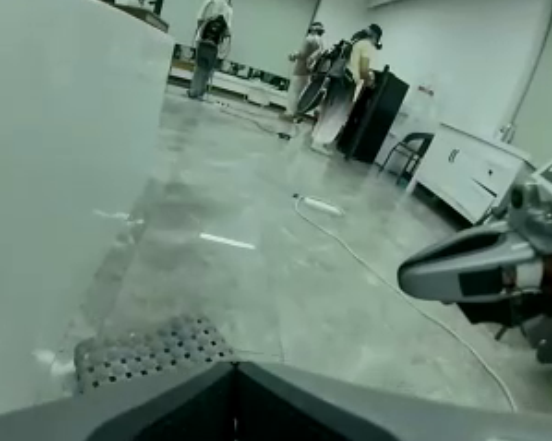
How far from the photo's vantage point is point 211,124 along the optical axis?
231.7 cm

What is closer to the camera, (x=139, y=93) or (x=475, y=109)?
(x=139, y=93)

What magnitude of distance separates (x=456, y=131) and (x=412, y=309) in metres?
1.978

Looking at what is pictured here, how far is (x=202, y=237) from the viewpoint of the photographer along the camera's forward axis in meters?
0.863

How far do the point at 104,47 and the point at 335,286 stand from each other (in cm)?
86.5

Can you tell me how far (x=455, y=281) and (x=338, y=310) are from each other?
60.3cm

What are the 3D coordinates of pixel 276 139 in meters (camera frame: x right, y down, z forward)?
(0.012, -0.797, 2.683)

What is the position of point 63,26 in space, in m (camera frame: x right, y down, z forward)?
(-0.218, -0.212, 0.206)

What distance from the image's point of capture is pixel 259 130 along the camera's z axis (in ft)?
9.270

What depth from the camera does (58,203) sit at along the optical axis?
1.011ft

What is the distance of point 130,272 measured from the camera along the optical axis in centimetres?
61.7

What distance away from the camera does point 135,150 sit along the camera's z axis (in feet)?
2.324

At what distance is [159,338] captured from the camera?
1.486ft

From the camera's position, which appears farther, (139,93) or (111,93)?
(139,93)

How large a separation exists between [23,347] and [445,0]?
4.859 metres

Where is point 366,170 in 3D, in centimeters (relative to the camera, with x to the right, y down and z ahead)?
(94.4, -51.1, 286.6)

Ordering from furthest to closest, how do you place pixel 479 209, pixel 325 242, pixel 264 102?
pixel 264 102
pixel 479 209
pixel 325 242

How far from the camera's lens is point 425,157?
8.320 ft

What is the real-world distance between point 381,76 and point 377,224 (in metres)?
1.989

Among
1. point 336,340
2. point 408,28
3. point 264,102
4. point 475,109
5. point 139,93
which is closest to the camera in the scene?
point 139,93

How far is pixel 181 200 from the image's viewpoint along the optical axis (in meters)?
1.012

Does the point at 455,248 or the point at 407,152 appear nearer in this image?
the point at 455,248

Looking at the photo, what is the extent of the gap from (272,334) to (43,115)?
0.613m
